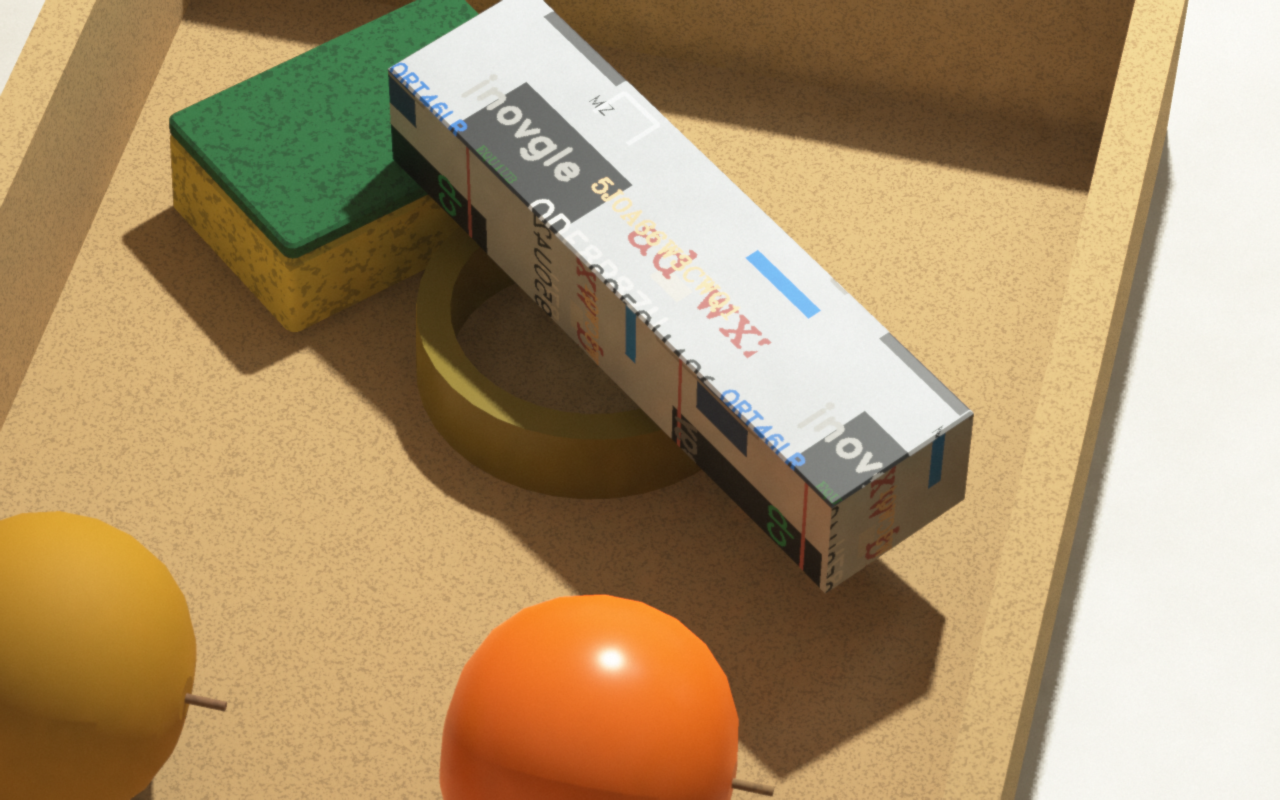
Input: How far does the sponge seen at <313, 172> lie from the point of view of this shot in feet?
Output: 4.2 feet
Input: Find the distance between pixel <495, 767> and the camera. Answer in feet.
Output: 3.7 feet
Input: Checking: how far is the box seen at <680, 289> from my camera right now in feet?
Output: 4.0 feet
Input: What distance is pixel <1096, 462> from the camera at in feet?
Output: 4.2 feet
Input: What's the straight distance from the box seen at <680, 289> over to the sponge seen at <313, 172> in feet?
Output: 0.4 feet
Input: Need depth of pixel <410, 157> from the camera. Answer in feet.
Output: 4.2 feet
